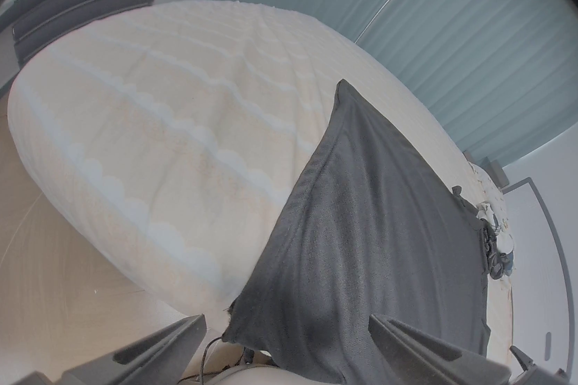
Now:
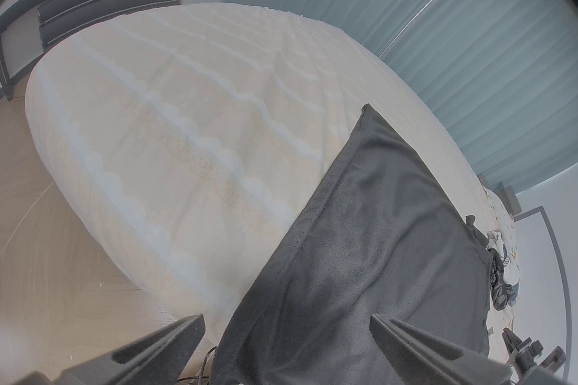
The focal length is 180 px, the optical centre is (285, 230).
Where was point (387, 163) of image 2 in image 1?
[364, 134]
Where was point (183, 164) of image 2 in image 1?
[159, 143]
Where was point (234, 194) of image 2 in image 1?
[208, 165]
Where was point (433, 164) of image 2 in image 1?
[414, 138]
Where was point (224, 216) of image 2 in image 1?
[199, 186]
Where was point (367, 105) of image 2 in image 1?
[342, 81]
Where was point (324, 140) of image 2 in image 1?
[297, 115]
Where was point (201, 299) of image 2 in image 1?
[181, 267]
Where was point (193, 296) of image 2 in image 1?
[173, 266]
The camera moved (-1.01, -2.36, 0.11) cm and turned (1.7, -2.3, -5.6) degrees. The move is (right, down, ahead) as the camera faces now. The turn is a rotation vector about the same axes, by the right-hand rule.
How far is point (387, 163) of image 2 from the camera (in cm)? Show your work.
In image 1: (364, 134)
Lens distortion: too large to triangulate
Estimated depth ≈ 22.7 cm
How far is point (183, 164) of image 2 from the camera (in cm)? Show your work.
In image 1: (159, 143)
Lens distortion: too large to triangulate
Estimated depth ≈ 11.7 cm
